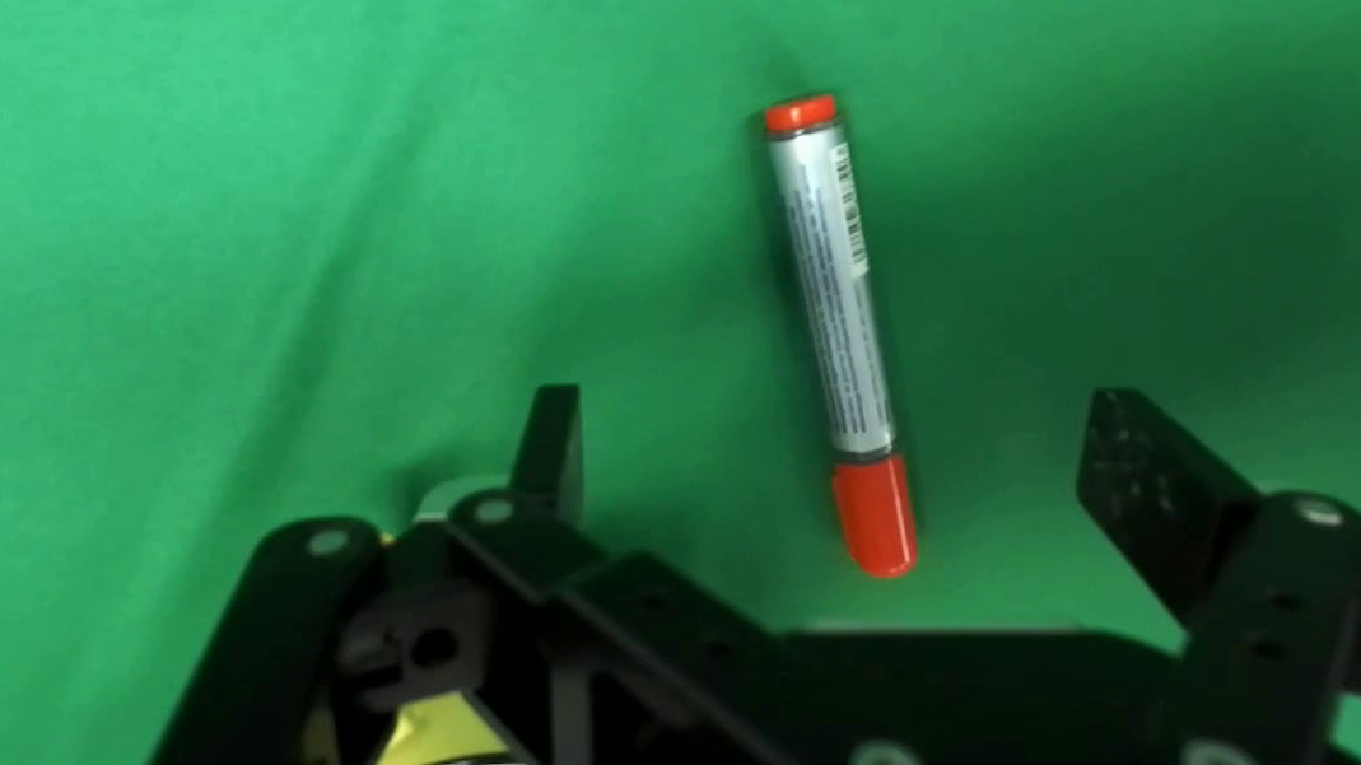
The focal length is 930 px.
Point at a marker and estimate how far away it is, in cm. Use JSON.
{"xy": [807, 145], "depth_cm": 21.5}
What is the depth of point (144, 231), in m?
0.224
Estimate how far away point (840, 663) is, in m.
0.087
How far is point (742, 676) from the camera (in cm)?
8.0
